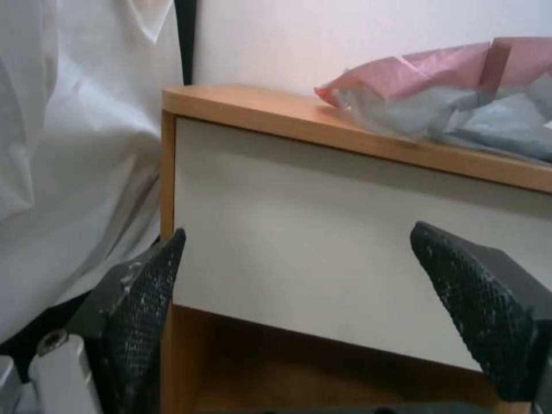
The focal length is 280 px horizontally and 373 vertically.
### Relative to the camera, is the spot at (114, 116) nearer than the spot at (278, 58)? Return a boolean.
true

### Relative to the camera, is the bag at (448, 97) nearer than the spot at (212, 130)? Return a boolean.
true

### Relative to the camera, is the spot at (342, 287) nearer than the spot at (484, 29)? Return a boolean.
true

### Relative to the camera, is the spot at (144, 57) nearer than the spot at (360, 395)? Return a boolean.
true

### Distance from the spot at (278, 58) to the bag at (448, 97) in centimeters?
around 37.8 centimetres

